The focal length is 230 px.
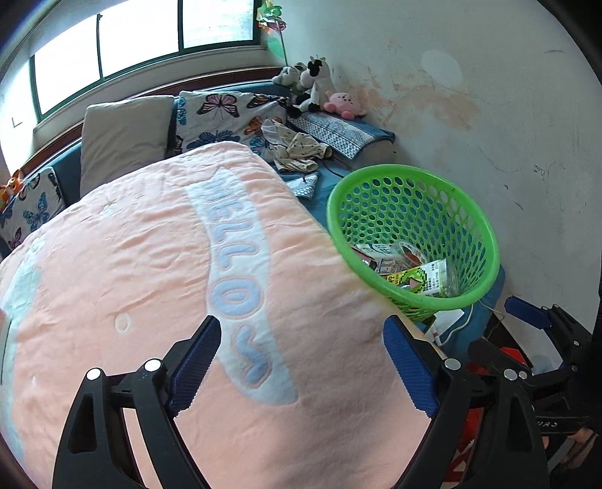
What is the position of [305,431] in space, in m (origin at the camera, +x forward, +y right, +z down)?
(0.156, 0.005, 0.149)

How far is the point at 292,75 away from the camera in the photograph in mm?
1044

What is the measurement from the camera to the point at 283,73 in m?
1.048

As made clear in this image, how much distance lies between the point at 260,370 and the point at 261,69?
1731 millimetres

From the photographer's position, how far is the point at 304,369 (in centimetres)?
19.5

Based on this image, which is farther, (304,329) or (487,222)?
(487,222)

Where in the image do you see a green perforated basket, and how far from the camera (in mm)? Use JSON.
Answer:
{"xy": [467, 210], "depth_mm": 320}

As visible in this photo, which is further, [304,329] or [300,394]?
[304,329]

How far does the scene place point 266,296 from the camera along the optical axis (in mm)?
243

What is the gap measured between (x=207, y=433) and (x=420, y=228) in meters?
0.482

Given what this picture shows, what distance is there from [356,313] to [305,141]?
995mm

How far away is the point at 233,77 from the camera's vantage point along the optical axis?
1.147 m

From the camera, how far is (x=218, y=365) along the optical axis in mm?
191

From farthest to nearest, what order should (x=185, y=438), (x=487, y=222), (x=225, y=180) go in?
1. (x=225, y=180)
2. (x=487, y=222)
3. (x=185, y=438)

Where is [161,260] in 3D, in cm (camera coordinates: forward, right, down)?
(26.5, -18.0, 0.6)

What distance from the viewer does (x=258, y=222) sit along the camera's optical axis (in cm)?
31.7

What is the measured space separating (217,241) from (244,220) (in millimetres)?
52

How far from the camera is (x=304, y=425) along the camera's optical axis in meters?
0.160
